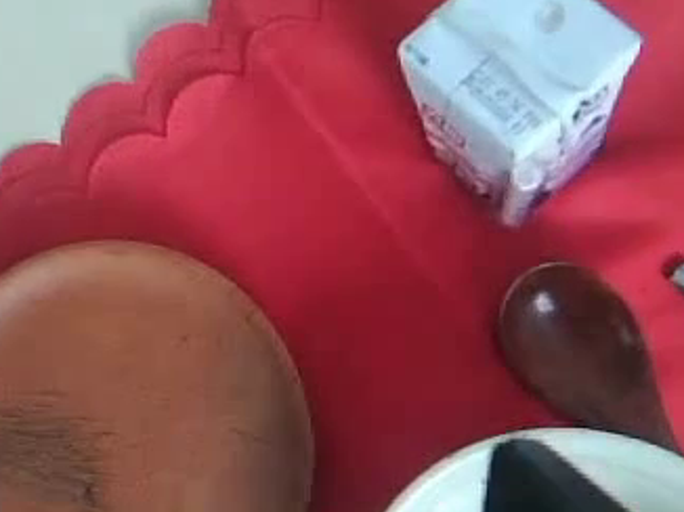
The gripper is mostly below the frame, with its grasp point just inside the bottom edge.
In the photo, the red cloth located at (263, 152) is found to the right of the gripper.
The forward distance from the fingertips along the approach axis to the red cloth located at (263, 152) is 0.263 m.
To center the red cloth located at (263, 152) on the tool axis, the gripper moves 0.015 m right and 0.035 m down.
